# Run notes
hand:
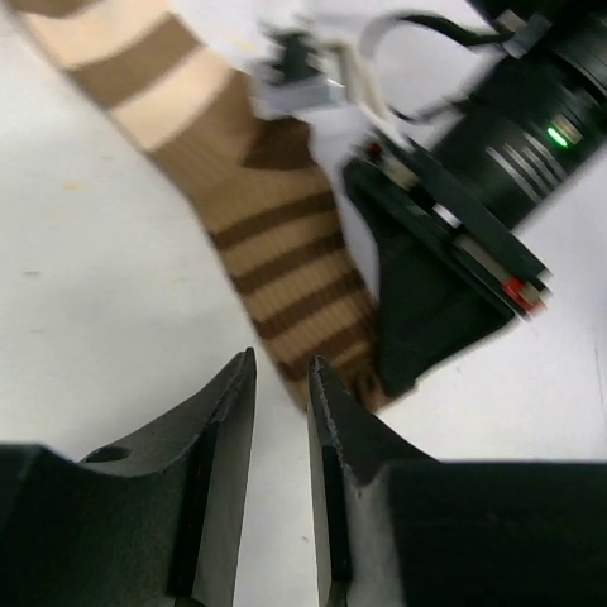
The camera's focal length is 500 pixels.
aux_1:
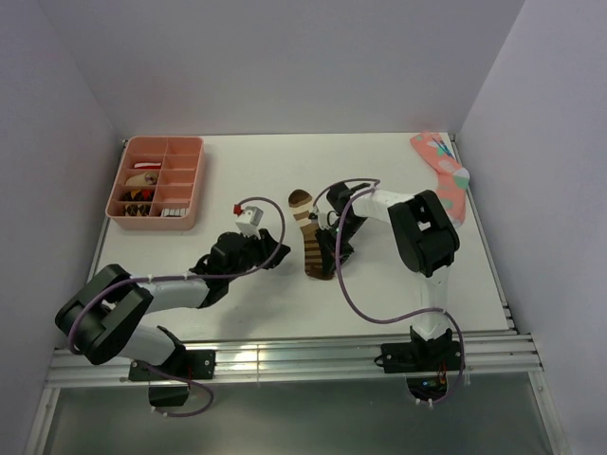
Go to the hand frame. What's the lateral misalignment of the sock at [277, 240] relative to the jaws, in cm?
Compared with the fingertips, the sock at [277, 240] sits off to the side by 0.7 centimetres left.

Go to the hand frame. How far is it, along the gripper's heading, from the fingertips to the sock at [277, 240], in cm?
Along the gripper's pointing direction, the sock at [277, 240] lies ahead of the fingertips by 10.8 centimetres.

